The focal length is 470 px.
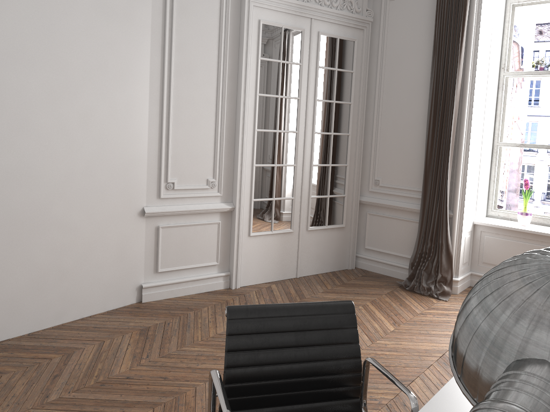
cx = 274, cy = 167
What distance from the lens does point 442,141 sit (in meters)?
4.63

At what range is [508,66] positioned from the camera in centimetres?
507

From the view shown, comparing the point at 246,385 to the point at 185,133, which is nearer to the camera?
the point at 246,385

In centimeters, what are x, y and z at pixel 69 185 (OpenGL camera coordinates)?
(-151, -13, -348)

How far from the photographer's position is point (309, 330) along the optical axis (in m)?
1.67

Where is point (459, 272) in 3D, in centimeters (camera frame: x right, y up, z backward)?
(182, -104, -469)

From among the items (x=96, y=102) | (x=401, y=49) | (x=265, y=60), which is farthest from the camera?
(x=401, y=49)

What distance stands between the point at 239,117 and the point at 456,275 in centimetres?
262

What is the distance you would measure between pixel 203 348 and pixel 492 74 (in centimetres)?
385

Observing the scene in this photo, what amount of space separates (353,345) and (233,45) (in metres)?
3.21

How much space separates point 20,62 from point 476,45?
3.87m

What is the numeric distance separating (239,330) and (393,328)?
8.29 ft

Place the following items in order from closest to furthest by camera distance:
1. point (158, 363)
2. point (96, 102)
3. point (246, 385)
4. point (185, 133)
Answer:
point (246, 385) → point (158, 363) → point (96, 102) → point (185, 133)

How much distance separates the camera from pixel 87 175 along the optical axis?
358cm

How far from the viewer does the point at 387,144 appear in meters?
5.13

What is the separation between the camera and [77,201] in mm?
3535

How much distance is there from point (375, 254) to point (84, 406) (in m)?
3.48

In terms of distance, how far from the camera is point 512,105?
744cm

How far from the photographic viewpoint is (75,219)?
139 inches

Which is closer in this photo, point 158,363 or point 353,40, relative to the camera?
point 158,363

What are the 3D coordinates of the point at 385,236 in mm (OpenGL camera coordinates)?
(1202, -756, -5171)

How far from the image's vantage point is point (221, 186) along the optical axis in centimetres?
436

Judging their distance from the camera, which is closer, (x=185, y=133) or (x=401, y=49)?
(x=185, y=133)
